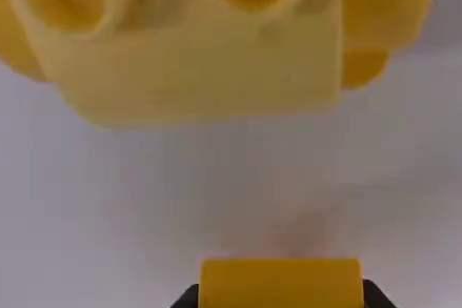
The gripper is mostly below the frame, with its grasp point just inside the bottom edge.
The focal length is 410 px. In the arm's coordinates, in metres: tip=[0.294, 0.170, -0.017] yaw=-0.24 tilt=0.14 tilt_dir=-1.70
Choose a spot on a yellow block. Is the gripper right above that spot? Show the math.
Yellow block: at (281, 302)
Going straight down, the gripper lands at: (284, 305)
Offset right in the image ≈ 0.000 m
Offset up in the image ≈ 0.014 m
Image right, in the arm's axes = (cos(yaw), sin(yaw)) = (cos(-0.24), sin(-0.24)) = (0.971, -0.238)
Image up, in the arm's axes = (-sin(yaw), cos(yaw)) = (0.238, 0.971)
Move = offset right * image right + offset up * image up = 0.000 * (0.971, -0.238) + 0.014 * (0.238, 0.971) = (0.003, 0.014) m
Goal = tip + move = (0.294, 0.170) + (0.003, 0.014) = (0.297, 0.184) m
Distance to move = sqrt(0.003^2 + 0.014^2) = 0.014 m
Lined up (within 0.02 m)? 0.014 < 0.02, so yes
